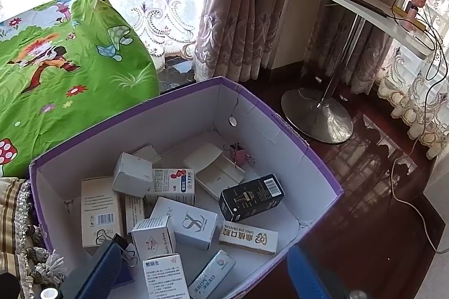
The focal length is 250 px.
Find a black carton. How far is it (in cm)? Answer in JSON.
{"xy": [249, 198], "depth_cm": 33.2}
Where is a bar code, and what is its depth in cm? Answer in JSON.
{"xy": [274, 191], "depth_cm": 34.0}
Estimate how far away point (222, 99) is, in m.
0.382
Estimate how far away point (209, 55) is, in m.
1.011
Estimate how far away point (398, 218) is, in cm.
92.5
